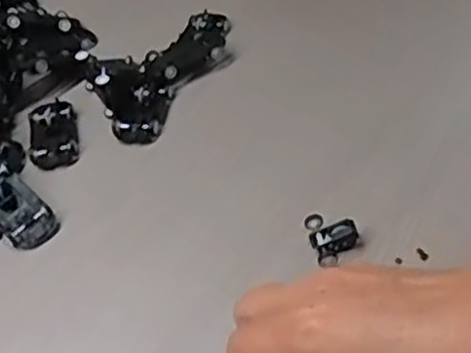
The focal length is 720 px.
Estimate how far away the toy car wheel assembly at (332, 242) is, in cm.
39.8
